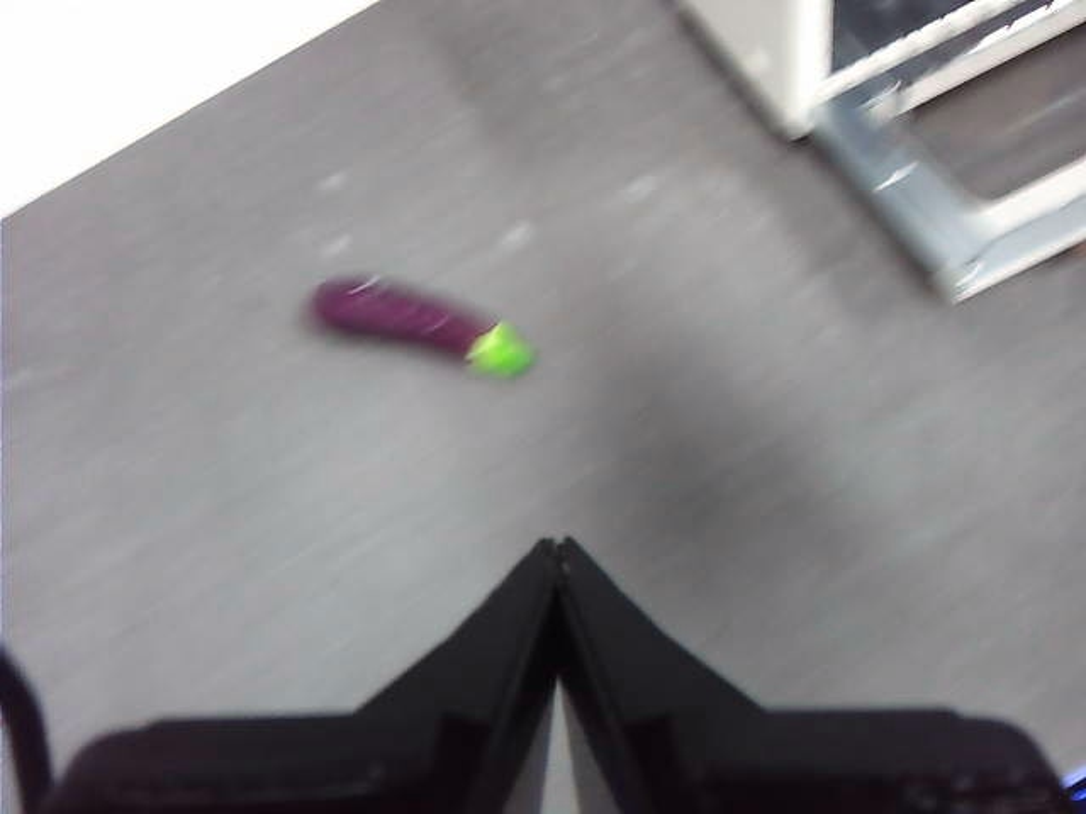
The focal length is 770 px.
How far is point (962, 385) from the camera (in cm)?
42.2
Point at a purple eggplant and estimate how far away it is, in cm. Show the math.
Pixel: (367, 306)
Endpoints: (315, 291), (532, 353)
Apparent size = sqrt((532 - 315)**2 + (353 - 291)**2) = 226 px
Actual size ~ 16.1 cm
Distance from the camera = focal length * actual size / apparent size = 770 * 16.1 / 226 = 54.9 cm
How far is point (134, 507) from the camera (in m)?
0.54
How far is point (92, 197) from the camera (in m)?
0.73
